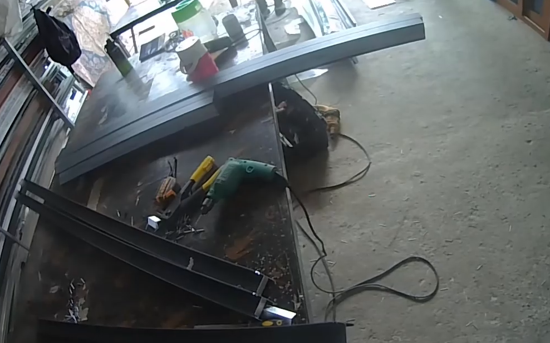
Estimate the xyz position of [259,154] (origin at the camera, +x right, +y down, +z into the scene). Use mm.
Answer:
(-47, -52, 1037)

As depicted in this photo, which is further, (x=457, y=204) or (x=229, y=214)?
(x=457, y=204)

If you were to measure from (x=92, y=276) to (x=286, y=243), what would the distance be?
652mm

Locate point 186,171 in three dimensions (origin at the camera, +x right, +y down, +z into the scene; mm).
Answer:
(-291, -2, 1107)

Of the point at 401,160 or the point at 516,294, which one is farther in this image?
the point at 401,160

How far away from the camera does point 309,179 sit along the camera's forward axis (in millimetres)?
1838

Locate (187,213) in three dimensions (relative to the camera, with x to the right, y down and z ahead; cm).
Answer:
(-25.3, 11.9, 96.7)

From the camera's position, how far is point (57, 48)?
2.134 metres

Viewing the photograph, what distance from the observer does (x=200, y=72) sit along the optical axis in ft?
4.477

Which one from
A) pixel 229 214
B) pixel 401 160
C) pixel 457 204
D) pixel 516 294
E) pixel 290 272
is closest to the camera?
pixel 290 272

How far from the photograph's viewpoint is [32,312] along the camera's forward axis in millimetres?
934

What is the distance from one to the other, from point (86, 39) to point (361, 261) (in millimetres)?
4444

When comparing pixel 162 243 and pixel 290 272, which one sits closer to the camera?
pixel 290 272

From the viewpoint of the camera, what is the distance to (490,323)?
1.110 metres

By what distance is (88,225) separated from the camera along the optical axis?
3.633 feet

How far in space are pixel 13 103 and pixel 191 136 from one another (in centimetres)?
150.8

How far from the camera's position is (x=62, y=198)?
1321 mm

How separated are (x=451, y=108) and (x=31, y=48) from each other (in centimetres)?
295.8

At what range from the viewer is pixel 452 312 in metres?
1.189

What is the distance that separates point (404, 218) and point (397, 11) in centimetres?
215.5

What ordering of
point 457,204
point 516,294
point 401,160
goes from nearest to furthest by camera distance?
point 516,294 → point 457,204 → point 401,160

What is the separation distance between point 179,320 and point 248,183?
40.8cm

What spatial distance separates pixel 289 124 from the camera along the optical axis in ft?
7.023
